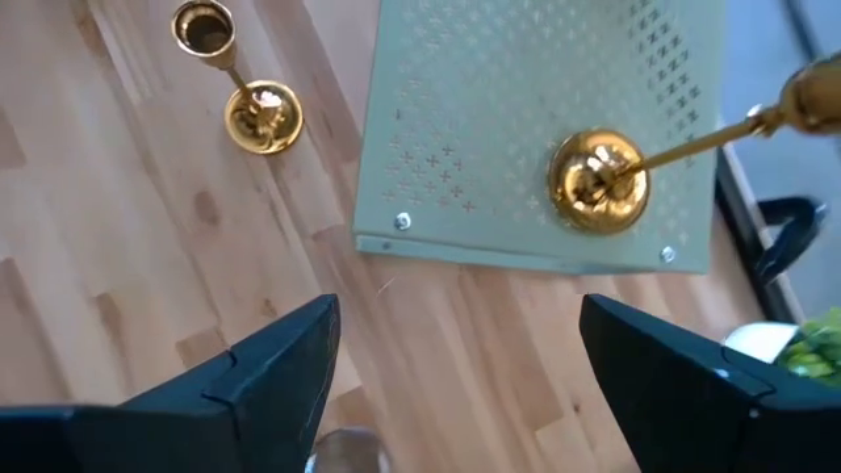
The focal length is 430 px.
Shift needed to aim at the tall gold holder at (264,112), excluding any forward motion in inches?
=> To line the gripper up with the tall gold holder at (264,112), it should move 6.1 inches left and 1.1 inches up.
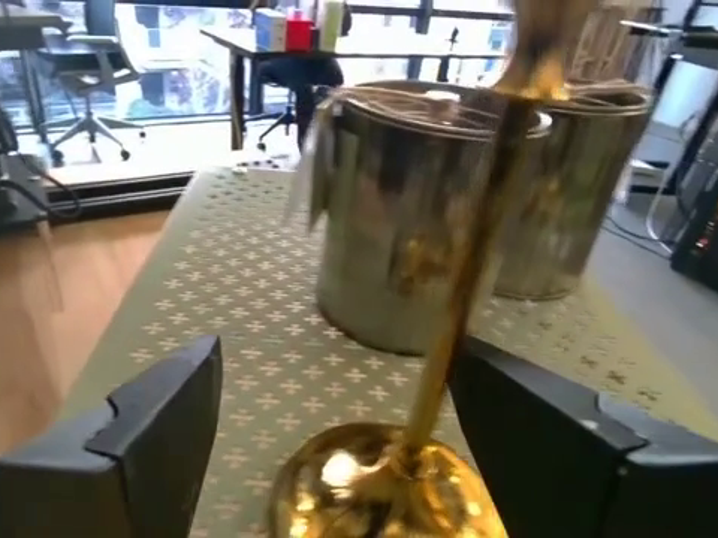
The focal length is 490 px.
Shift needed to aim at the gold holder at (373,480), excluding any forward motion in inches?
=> To line the gripper up with the gold holder at (373,480), it should move 0.3 inches right and 1.5 inches down.
